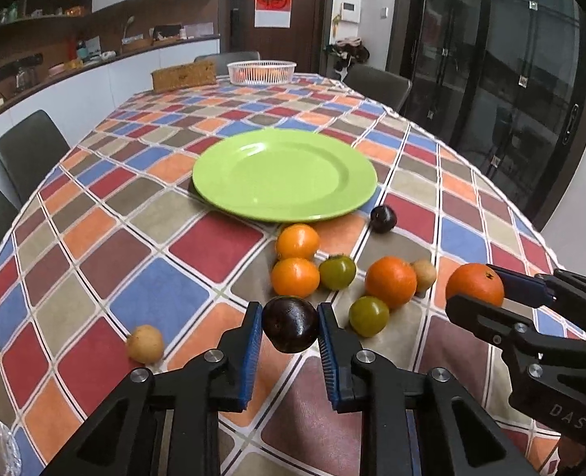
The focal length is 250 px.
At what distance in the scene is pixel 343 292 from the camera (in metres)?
0.190

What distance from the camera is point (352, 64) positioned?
5.698ft

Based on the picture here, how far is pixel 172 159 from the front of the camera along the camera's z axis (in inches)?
13.16

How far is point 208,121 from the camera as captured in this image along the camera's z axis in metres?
0.457

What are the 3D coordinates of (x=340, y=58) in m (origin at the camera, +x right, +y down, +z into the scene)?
(0.414, -1.544, 1.731)

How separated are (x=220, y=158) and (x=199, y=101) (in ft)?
1.442

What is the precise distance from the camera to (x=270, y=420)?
0.391ft

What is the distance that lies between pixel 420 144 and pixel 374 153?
0.160 meters

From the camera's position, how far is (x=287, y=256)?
0.187 m

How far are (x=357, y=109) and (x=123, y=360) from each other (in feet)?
2.262

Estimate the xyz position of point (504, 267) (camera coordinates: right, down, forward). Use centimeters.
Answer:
(25.3, 3.2, 22.0)

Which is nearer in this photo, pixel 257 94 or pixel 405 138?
pixel 405 138

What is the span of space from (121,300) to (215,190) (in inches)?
5.63

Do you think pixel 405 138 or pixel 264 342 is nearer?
pixel 264 342

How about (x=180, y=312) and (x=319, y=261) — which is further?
(x=319, y=261)

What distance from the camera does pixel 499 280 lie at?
0.372 ft

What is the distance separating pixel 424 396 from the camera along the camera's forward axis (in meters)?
0.062

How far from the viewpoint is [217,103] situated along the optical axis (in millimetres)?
568

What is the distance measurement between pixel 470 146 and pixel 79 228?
168.0cm

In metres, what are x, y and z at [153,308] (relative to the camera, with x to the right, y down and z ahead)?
(-0.107, 0.054, 0.166)

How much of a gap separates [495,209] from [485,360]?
0.917ft

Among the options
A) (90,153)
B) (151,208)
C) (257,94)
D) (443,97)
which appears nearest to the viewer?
(151,208)

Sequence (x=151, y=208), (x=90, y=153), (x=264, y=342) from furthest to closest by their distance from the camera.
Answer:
(x=90, y=153) > (x=151, y=208) > (x=264, y=342)
